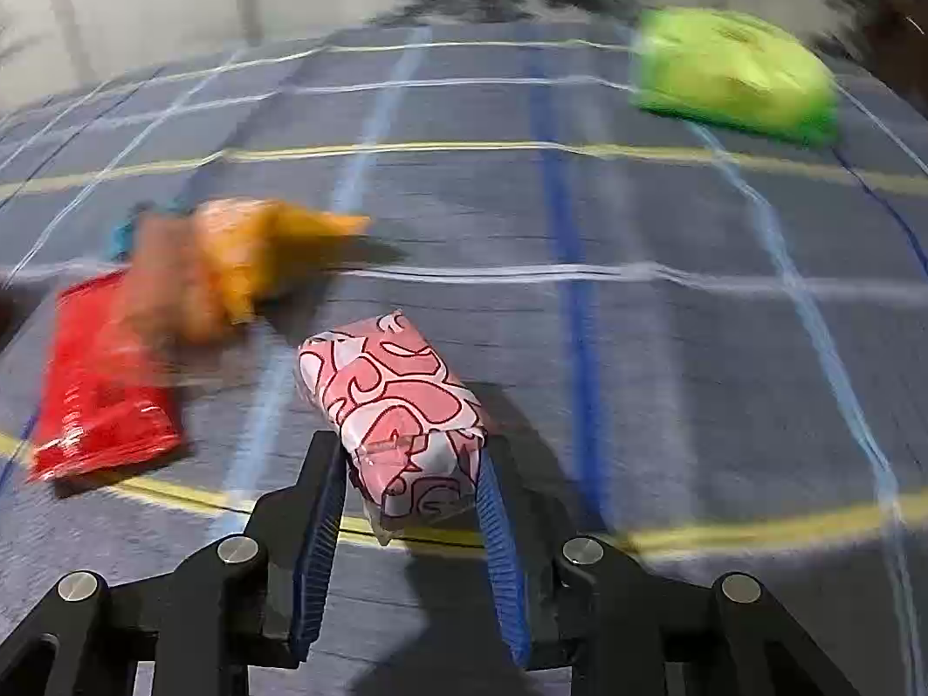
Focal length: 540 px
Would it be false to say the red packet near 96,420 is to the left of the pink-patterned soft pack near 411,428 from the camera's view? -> No
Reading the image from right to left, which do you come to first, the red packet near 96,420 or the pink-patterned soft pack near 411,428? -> The pink-patterned soft pack
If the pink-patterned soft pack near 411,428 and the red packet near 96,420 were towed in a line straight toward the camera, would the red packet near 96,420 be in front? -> No
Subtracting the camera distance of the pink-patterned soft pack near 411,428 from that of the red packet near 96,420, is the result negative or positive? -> Positive
